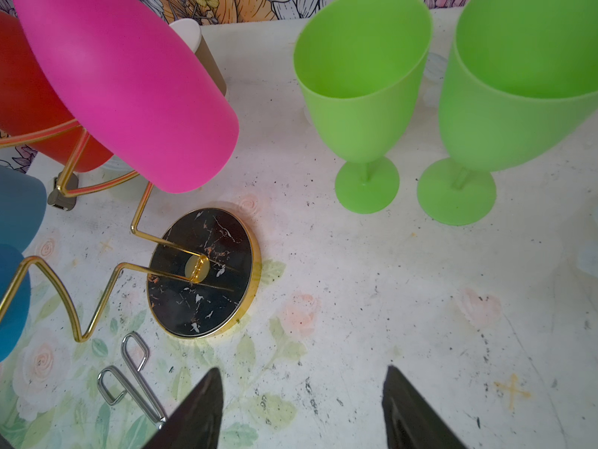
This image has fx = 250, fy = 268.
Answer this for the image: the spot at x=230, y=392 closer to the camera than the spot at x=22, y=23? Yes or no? no
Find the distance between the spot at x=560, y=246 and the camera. 22.9 centimeters
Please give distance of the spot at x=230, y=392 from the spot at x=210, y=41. 54.8 centimeters
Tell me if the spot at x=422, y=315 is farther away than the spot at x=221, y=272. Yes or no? no
